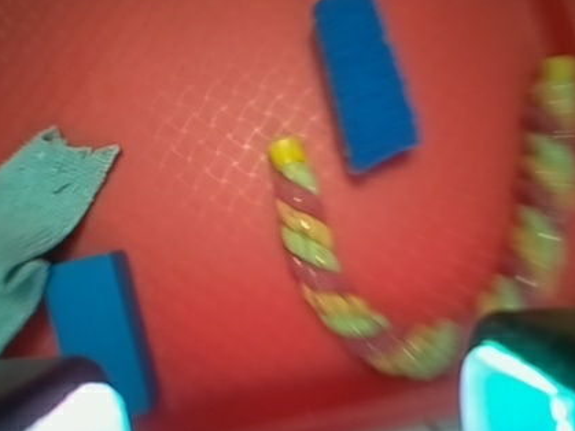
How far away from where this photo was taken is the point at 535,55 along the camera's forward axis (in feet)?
0.592

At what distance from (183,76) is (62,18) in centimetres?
5.9

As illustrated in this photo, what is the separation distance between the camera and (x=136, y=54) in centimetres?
18.4

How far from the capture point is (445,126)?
0.586 feet

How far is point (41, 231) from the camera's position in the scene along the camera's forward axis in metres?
0.171

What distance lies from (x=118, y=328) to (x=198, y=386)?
38 mm

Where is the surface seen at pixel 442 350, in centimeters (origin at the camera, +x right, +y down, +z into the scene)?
(5.7, 4.9, 16.3)

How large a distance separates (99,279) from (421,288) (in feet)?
0.400

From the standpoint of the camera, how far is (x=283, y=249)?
0.578 feet

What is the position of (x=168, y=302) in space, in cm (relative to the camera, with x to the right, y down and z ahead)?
(-4.6, 3.4, 17.6)

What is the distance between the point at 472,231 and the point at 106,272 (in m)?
0.141

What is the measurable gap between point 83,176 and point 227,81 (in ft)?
0.225

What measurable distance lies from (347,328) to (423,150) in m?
0.075

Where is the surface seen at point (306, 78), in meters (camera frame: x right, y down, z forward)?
(0.008, -0.055, 0.182)

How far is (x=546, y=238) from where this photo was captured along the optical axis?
16.7cm

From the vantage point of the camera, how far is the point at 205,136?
181 millimetres

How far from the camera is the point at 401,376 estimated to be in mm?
164

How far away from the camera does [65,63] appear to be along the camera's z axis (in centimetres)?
18.5
